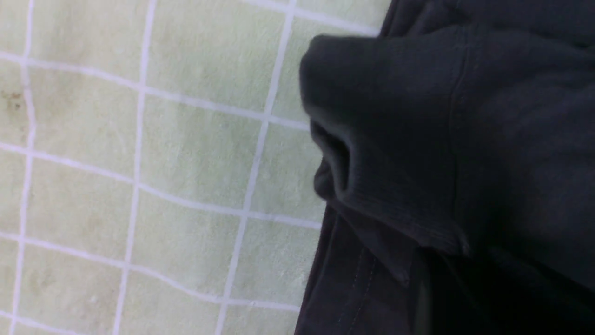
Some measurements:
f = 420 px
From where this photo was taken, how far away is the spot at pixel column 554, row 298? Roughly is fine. 3 in
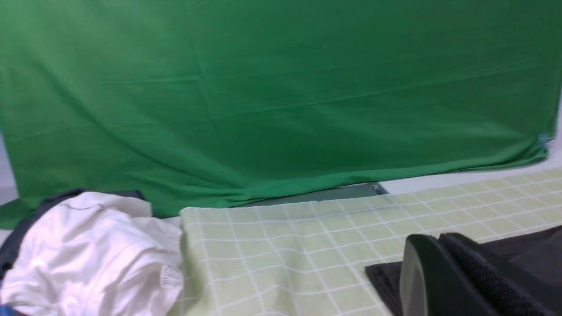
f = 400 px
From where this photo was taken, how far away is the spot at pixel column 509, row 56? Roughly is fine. 30 in
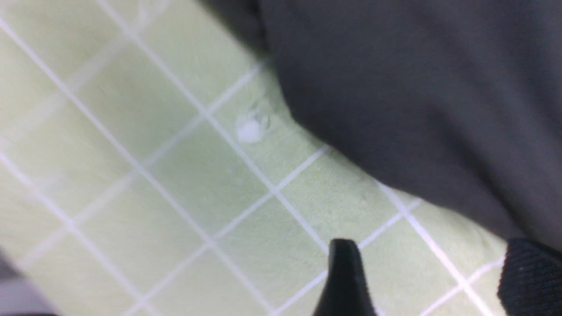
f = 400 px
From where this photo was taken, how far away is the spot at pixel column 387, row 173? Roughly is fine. 8 in
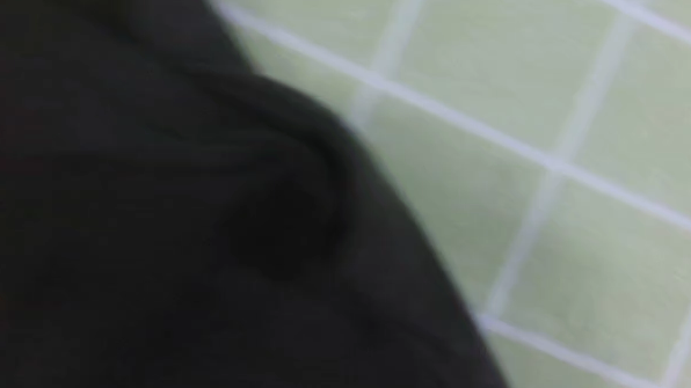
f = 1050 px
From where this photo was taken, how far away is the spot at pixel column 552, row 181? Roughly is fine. 9 in
